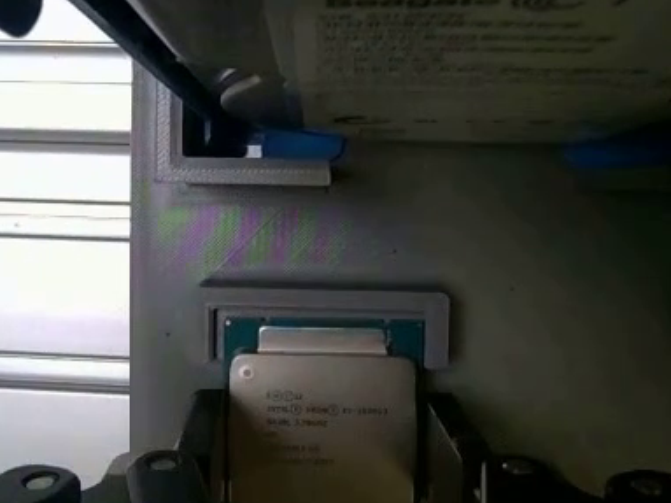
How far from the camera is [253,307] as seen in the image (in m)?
0.154

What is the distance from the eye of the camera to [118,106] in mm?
164

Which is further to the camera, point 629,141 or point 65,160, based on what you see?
point 65,160

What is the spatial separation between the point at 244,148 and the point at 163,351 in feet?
0.171

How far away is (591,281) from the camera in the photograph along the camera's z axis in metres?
0.167

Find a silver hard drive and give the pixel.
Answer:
(552, 41)

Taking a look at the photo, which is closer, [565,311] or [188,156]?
[188,156]

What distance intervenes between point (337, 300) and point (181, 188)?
1.77 inches

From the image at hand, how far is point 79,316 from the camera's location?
169mm

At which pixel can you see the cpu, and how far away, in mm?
(323, 435), 152 mm

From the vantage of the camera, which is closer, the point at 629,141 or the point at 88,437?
the point at 629,141

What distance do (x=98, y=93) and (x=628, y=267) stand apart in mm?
133

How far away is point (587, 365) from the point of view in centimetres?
16.9

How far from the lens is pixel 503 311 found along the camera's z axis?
16.7 cm

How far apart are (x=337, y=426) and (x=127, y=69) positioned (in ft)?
0.324

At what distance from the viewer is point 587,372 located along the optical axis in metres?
0.169

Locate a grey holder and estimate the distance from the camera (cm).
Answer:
[437,332], 15.5 cm

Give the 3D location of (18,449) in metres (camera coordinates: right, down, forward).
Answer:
(-0.081, 0.051, 0.172)

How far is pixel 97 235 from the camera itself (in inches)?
6.64

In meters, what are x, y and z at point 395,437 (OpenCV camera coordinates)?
(0.012, 0.040, 0.152)
